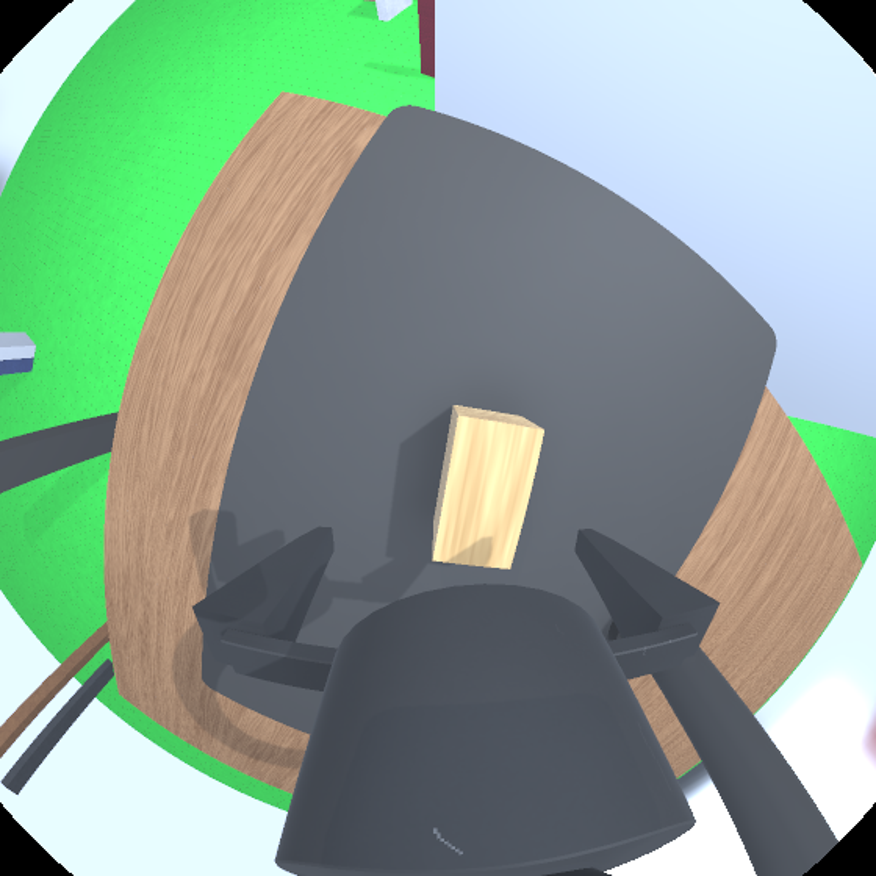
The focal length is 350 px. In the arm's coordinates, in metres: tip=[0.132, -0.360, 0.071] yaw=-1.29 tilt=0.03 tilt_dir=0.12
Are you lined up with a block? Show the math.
Block: at (484, 487)
Spot straight below the gripper: (452, 499)
Offset right in the picture ≈ 0.018 m
Offset up in the picture ≈ 0.007 m
Picture right, in the arm's axes = (cos(yaw), sin(yaw)) = (cos(-1.29), sin(-1.29)) = (0.277, -0.961)
Picture up, in the arm's axes = (-sin(yaw), cos(yaw)) = (0.961, 0.277)
Move = offset right * picture right + offset up * picture up = 0.018 * (0.277, -0.961) + 0.007 * (0.961, 0.277) = (0.012, -0.015) m
Target = tip + move = (0.132, -0.360) + (0.012, -0.015) = (0.144, -0.375) m
Distance to move = sqrt(0.012^2 + (-0.015)^2) = 0.019 m
Lined up (within 0.02 m)? 0.019 < 0.02, so yes
